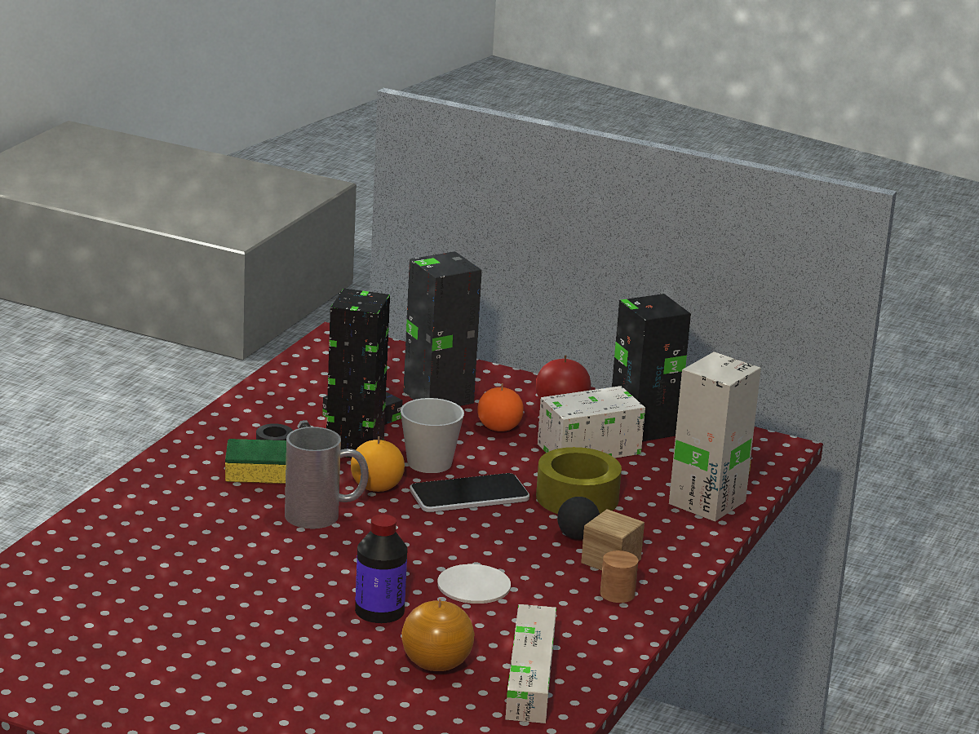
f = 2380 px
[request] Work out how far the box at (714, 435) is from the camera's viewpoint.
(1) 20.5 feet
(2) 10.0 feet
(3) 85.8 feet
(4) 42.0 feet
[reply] (2) 10.0 feet
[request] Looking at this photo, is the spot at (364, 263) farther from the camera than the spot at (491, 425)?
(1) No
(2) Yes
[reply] (2) Yes
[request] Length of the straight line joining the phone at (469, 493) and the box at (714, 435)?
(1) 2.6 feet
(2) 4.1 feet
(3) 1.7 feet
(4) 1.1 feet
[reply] (4) 1.1 feet
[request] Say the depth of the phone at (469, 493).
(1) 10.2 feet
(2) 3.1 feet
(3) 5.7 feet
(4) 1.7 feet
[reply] (1) 10.2 feet
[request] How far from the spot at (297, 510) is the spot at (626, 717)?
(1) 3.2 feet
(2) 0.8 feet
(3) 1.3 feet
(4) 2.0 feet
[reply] (1) 3.2 feet
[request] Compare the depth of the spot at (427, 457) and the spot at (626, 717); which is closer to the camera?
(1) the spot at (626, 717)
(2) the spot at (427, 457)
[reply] (2) the spot at (427, 457)
